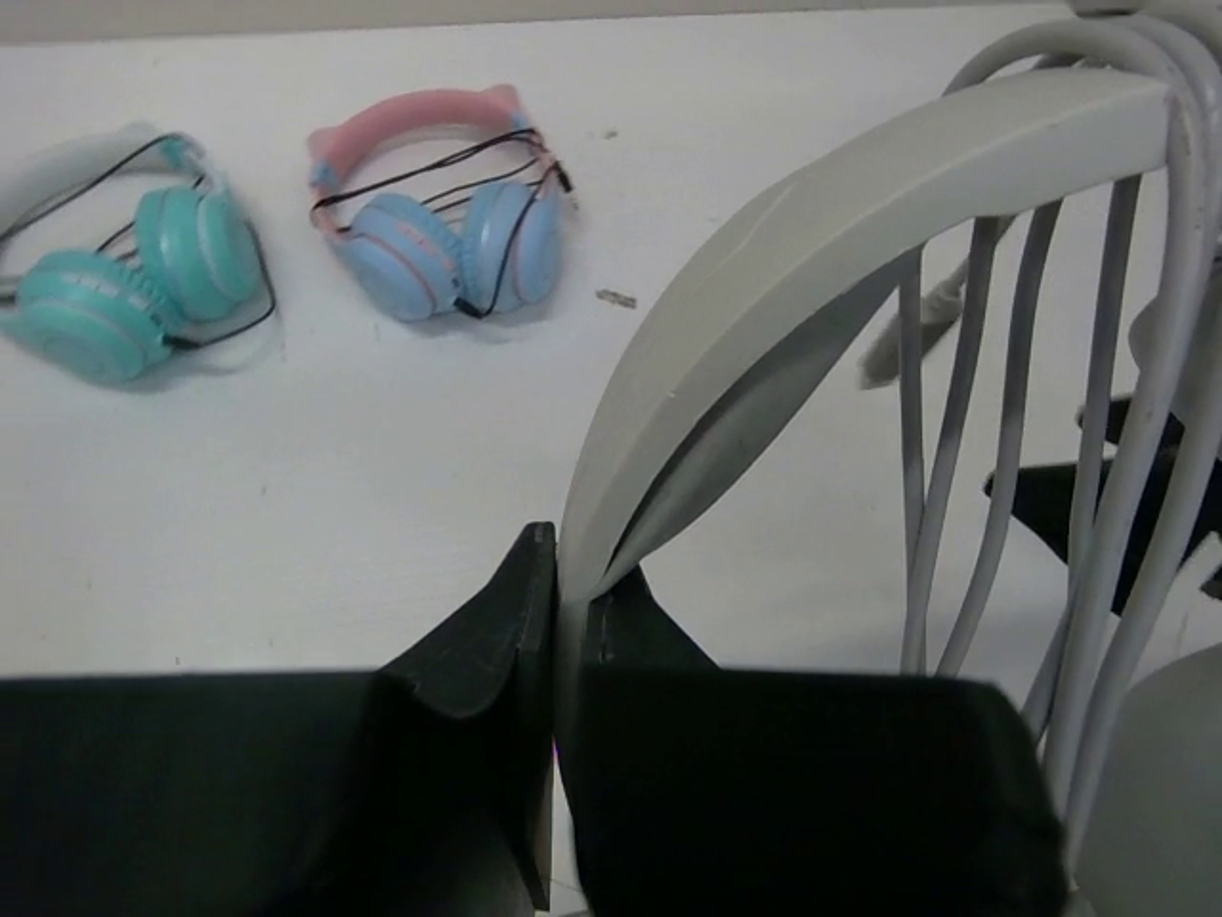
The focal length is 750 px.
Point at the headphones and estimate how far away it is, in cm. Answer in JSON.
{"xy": [422, 268], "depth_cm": 47.8}
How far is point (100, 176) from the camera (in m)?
0.54
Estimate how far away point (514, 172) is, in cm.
57.3
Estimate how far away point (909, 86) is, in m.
0.69
